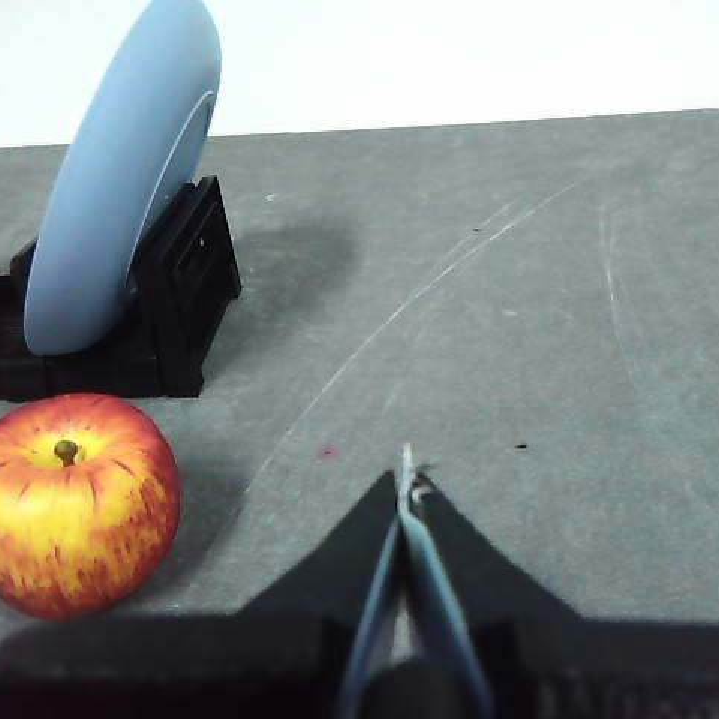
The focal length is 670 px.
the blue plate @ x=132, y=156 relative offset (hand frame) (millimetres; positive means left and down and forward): (108, -50, 164)
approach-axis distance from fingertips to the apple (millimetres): 71
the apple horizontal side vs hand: left
